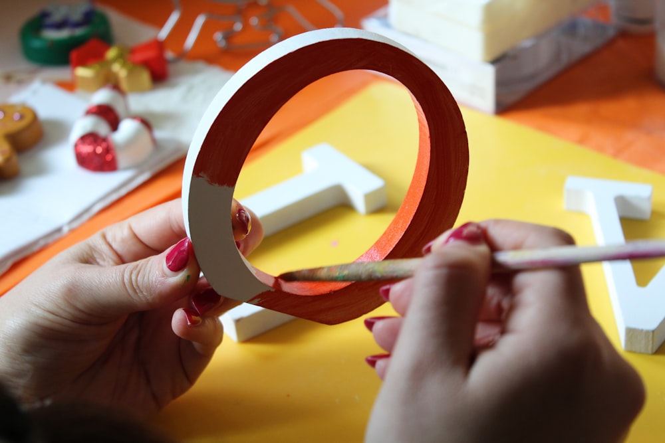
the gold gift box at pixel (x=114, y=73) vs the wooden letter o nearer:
The wooden letter o
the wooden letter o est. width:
100 mm
